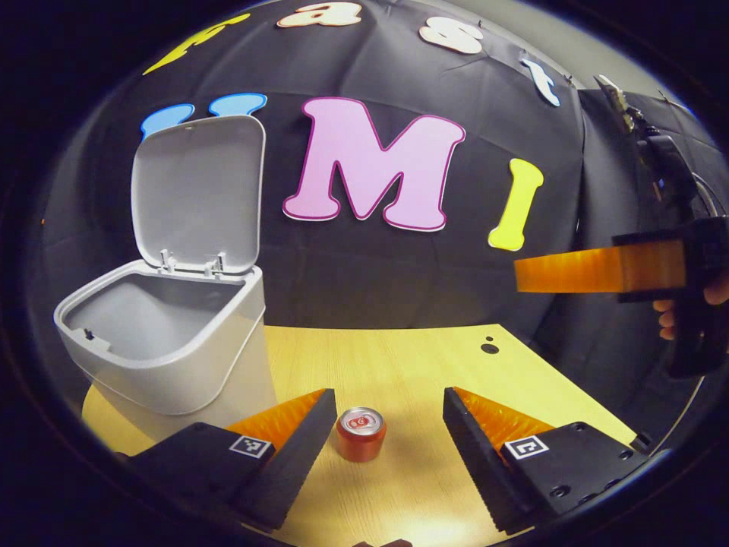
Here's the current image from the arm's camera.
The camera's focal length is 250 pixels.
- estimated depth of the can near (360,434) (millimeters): 233
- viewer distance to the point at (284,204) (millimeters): 467
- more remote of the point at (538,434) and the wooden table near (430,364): wooden table near (430,364)
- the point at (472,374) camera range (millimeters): 494
